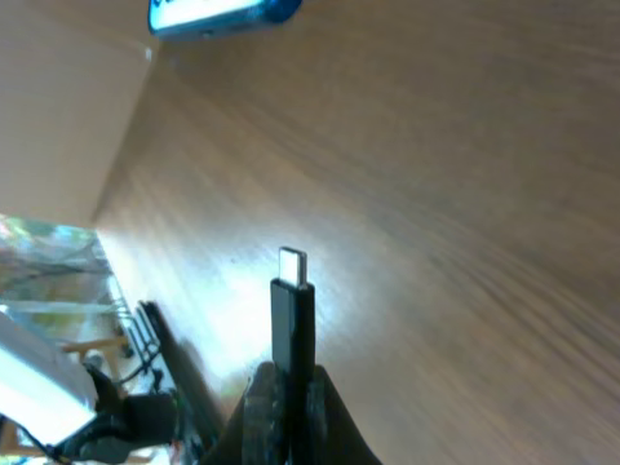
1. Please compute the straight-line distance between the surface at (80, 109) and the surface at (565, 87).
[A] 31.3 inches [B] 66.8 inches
A
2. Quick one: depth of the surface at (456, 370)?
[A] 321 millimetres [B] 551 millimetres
A
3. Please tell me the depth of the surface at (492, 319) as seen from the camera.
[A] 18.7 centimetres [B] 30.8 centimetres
B
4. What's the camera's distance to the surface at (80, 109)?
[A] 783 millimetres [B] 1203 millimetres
A
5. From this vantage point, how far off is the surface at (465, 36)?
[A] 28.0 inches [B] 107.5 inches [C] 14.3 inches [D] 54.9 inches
C
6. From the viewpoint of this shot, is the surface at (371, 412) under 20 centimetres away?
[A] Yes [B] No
B
